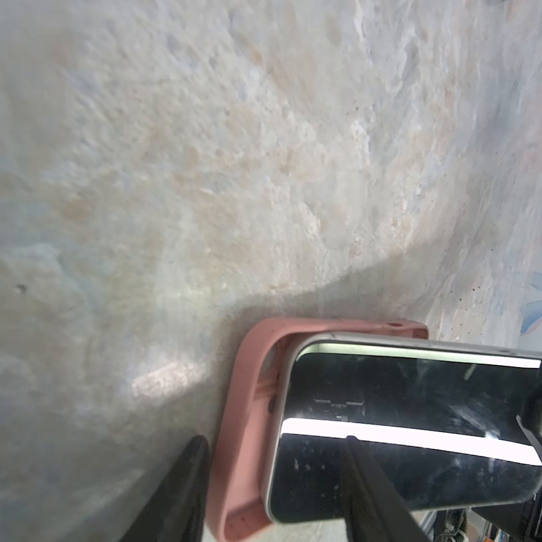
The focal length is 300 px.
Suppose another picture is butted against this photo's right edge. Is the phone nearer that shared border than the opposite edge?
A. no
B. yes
B
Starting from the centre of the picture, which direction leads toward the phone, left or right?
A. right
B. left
A
